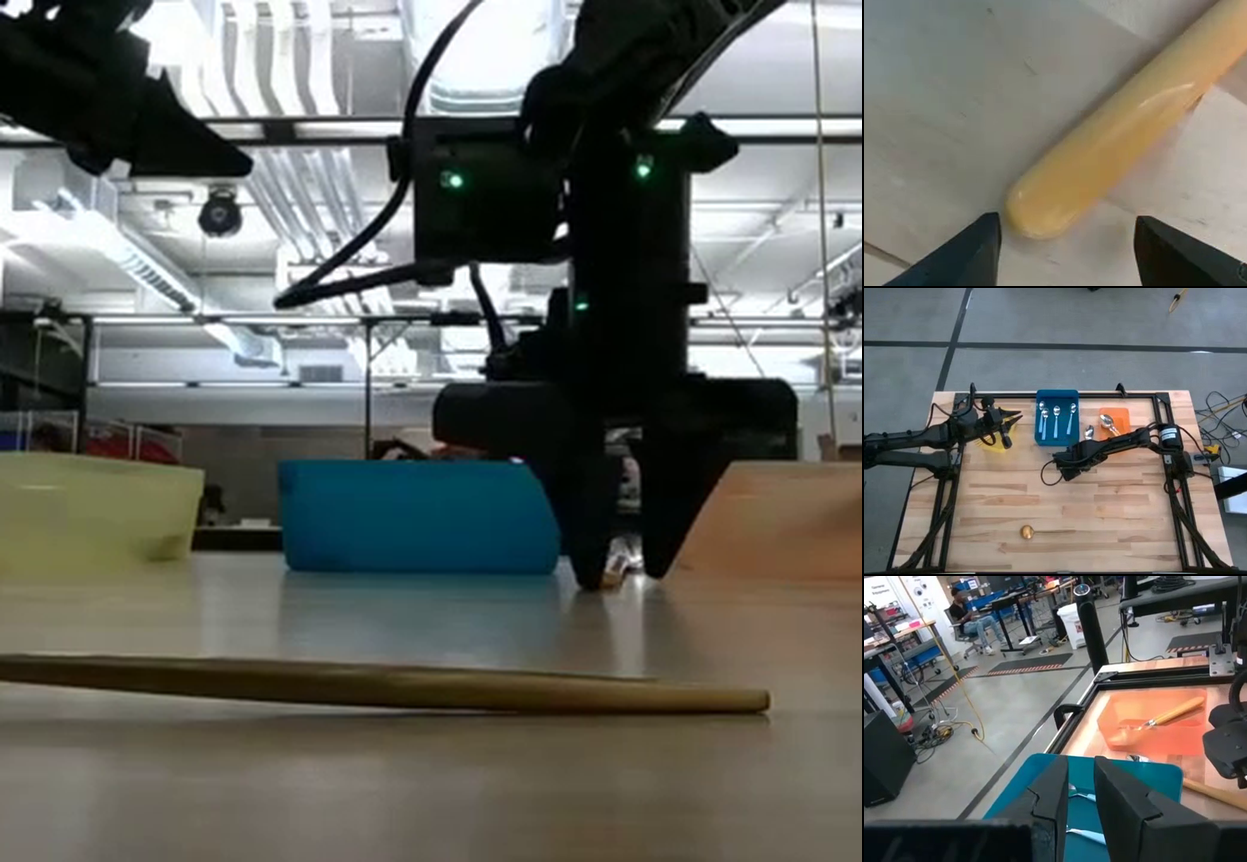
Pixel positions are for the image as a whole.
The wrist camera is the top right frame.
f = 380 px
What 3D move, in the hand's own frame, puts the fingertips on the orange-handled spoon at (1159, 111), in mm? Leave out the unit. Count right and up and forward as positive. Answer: +20, +35, +2
